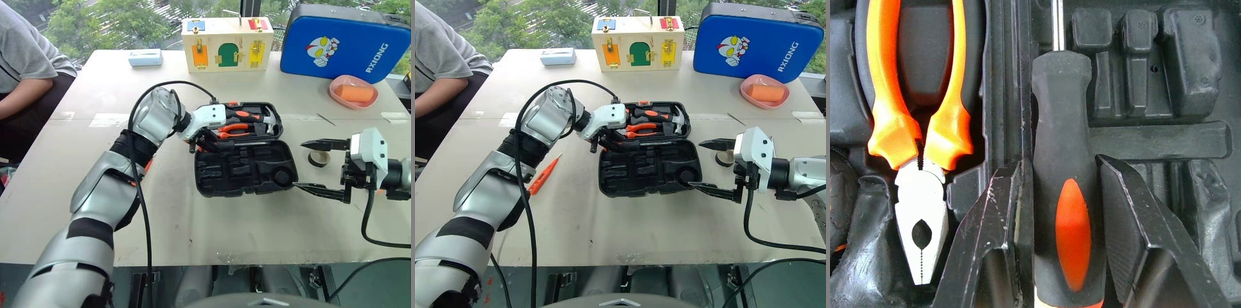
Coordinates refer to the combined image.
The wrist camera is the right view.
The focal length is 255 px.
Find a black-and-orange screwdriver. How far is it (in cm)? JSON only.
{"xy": [1062, 193], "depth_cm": 7.9}
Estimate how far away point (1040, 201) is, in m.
0.08
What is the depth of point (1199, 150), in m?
0.13
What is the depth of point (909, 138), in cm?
10.5
